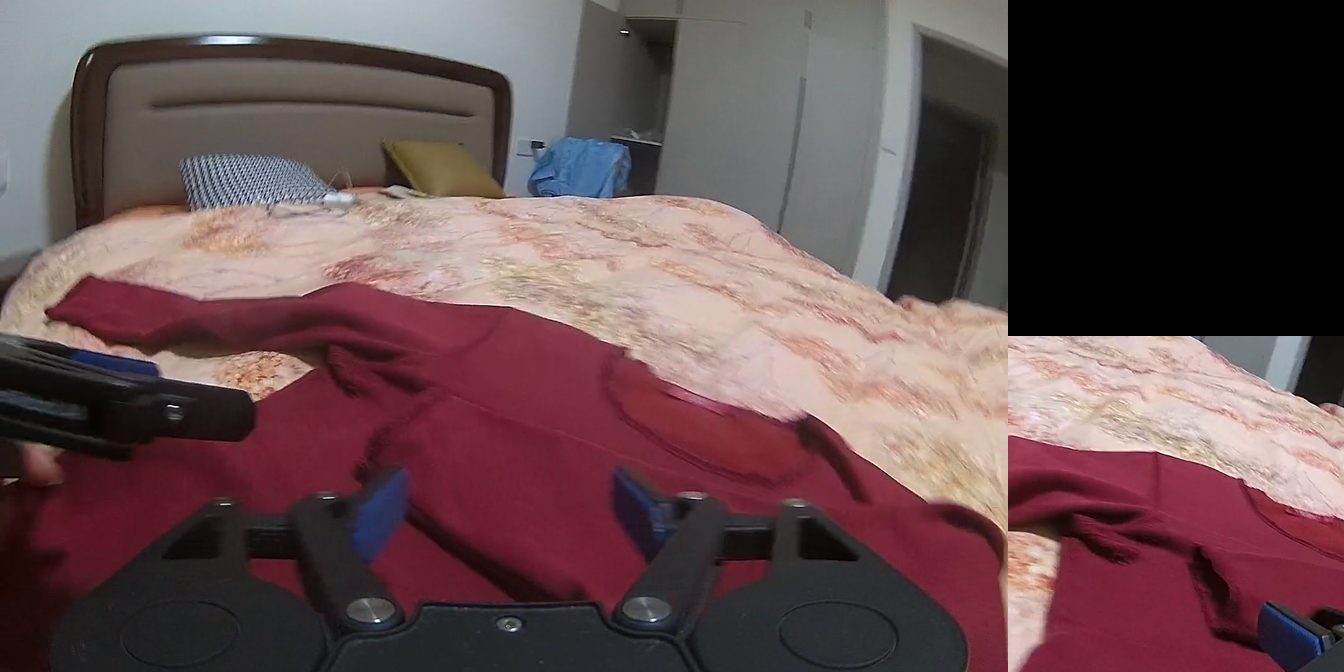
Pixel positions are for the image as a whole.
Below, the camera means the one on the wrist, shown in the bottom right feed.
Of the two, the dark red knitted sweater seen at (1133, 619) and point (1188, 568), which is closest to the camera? The dark red knitted sweater seen at (1133, 619)
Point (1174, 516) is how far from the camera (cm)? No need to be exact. About 34 cm
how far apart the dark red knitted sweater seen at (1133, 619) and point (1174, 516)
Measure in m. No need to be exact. About 0.13 m
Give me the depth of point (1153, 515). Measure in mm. About 325 mm
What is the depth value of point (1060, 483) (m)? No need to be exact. About 0.30 m
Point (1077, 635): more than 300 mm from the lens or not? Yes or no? No
